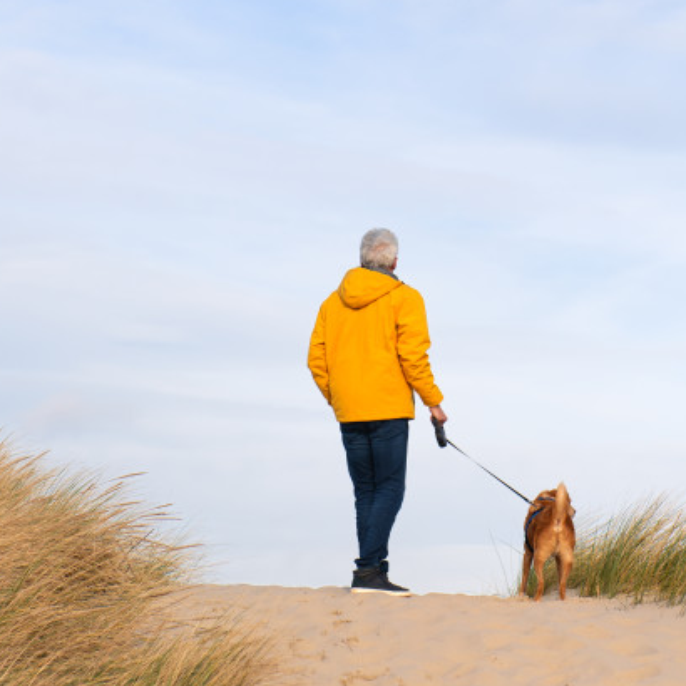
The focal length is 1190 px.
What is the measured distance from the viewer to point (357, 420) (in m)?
8.89

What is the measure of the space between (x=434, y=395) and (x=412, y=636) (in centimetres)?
194

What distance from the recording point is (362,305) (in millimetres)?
8882

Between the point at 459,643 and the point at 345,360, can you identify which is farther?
the point at 345,360

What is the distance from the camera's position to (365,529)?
9.09 meters

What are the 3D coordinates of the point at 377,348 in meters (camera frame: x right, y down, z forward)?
(0.26, 0.04, 8.84)

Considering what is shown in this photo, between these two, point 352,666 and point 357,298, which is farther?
point 357,298

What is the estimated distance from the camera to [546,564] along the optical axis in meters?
9.46

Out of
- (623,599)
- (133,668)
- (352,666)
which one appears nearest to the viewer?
(133,668)

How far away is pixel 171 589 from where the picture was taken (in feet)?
24.6

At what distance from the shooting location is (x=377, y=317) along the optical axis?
886 cm

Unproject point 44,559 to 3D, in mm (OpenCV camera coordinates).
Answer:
(-1667, 1210, 6865)

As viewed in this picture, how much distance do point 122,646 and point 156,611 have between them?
0.68 metres

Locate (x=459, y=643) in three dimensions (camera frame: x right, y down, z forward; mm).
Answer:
(708, 1816, 7286)

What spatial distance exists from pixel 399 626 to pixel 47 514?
232 cm

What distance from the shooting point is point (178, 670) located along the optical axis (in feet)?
19.0

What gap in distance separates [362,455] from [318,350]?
2.95 feet

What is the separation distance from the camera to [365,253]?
8.96 meters

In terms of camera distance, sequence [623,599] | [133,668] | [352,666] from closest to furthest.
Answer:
[133,668] → [352,666] → [623,599]

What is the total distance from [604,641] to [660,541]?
1657mm

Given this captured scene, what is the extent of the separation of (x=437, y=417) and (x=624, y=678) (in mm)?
2709

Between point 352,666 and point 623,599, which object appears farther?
point 623,599

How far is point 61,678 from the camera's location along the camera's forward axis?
5.80 meters
